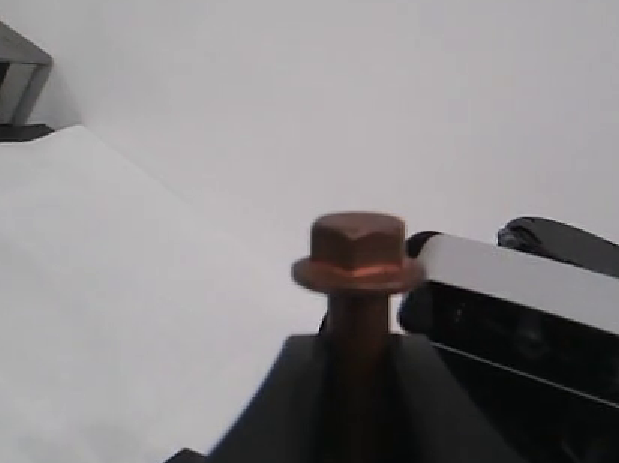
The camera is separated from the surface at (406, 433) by 3.6 inches.
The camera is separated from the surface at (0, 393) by 17.7 inches.
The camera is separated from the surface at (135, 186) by 31.0 inches.
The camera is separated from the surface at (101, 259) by 24.8 inches.
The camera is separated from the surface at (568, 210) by 27.0 inches.
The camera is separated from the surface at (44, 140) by 30.2 inches.
